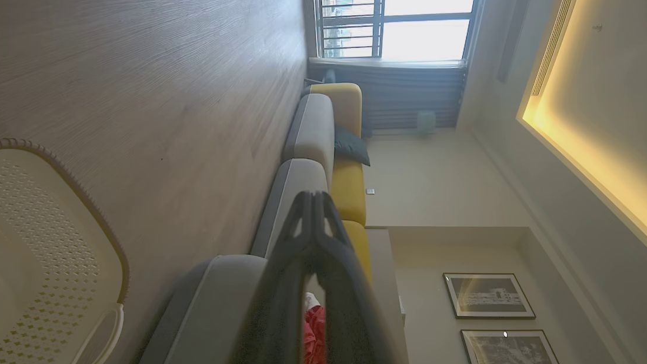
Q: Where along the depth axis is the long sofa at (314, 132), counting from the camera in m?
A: 2.26 metres
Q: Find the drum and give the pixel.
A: no drum in view
